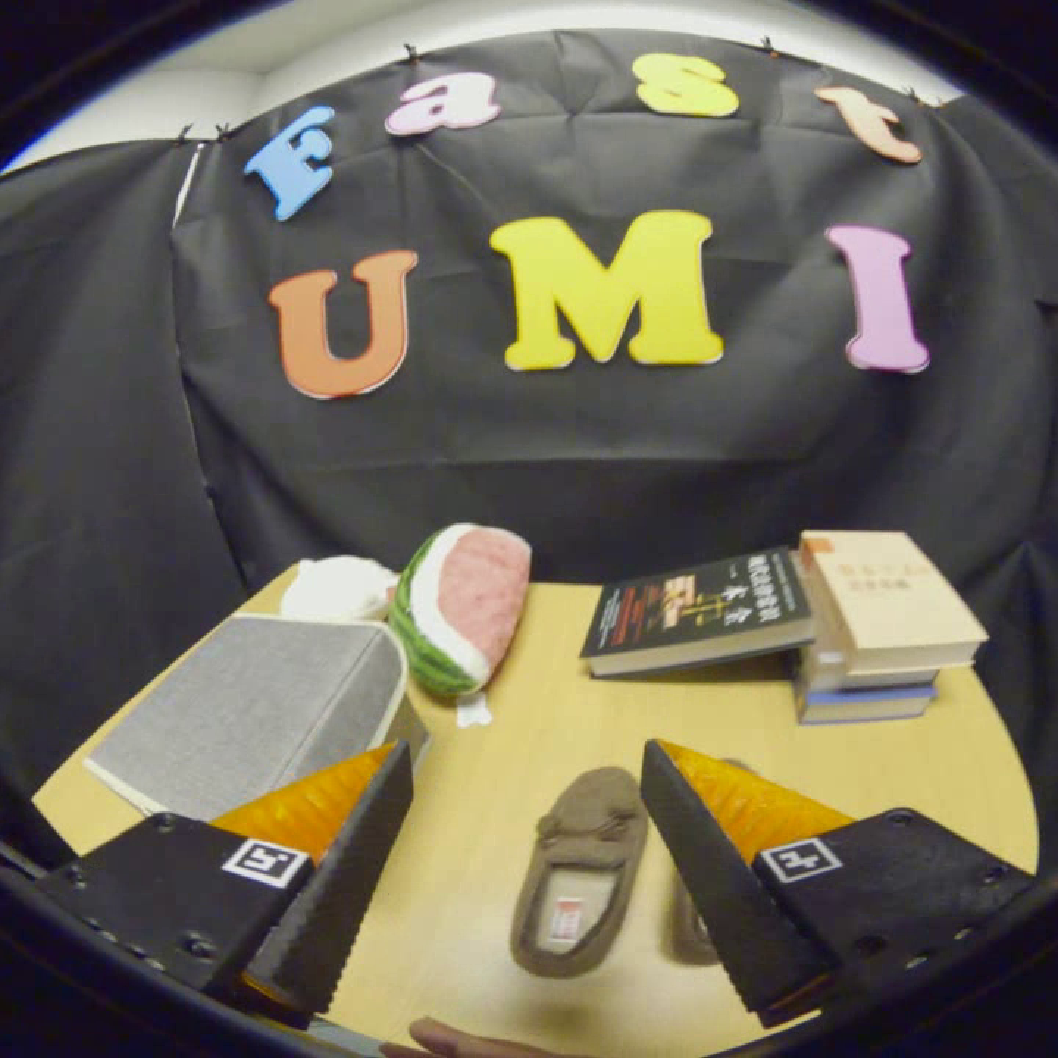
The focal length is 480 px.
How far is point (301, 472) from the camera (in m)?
0.897
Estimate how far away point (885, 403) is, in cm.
61.0
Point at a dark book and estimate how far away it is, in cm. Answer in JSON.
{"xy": [722, 612], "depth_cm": 48.9}
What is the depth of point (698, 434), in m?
0.712
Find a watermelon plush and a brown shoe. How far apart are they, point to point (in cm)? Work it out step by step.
Watermelon plush: pixel (460, 592), depth: about 52.5 cm
Brown shoe: pixel (591, 832), depth: about 31.2 cm
Difference across the image: about 24.2 cm
Depth difference = 52.5 - 31.2 = 21.3 cm
Distance = sqrt(difference across the image^2 + depth difference^2) = sqrt(24.2^2 + 21.3^2) = 32.2 cm
